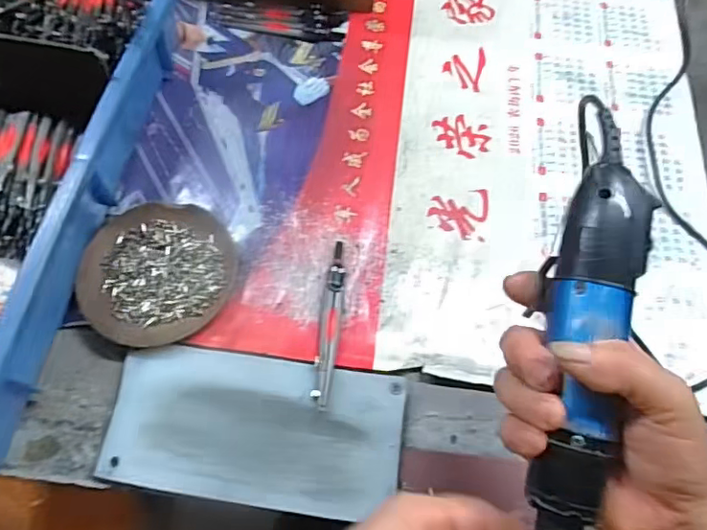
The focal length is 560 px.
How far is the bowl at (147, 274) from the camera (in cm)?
42.9
